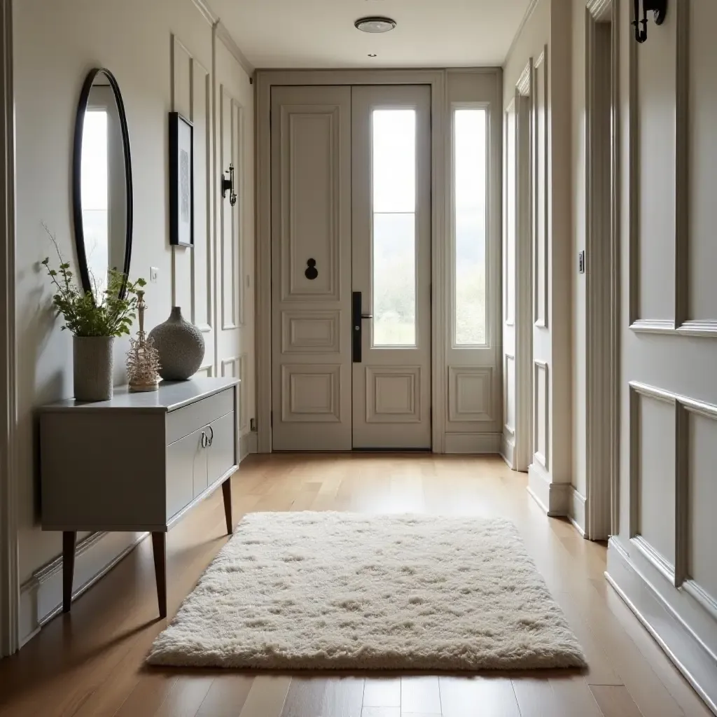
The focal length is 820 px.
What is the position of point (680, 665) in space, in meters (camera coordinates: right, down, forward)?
(0.86, 0.81, 2.18)

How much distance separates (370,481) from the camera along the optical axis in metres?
4.77

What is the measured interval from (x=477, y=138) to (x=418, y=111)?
46 cm

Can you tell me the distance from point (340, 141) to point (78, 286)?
326cm

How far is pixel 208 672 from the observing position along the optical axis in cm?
219

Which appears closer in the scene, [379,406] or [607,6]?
[607,6]

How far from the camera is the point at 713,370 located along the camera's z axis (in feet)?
6.73

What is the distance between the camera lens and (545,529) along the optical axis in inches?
144

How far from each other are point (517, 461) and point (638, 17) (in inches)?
118

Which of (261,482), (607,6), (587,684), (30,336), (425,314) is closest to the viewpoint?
(587,684)

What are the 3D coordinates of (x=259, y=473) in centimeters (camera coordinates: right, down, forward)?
(-61, 71, 504)

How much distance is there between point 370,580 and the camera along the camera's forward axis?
2.87m

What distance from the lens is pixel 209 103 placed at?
4.57 m

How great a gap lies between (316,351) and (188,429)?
118 inches

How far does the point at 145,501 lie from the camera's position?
2559 millimetres

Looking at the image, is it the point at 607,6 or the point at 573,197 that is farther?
the point at 573,197

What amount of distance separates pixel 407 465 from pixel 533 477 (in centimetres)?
106

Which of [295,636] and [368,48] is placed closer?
[295,636]

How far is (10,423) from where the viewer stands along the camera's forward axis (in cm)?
234

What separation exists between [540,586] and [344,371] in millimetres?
3201

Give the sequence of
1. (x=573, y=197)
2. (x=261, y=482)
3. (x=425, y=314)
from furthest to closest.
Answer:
(x=425, y=314) > (x=261, y=482) > (x=573, y=197)

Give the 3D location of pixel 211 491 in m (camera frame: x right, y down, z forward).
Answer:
(-0.57, 0.52, 3.19)

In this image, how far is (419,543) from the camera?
3359 millimetres
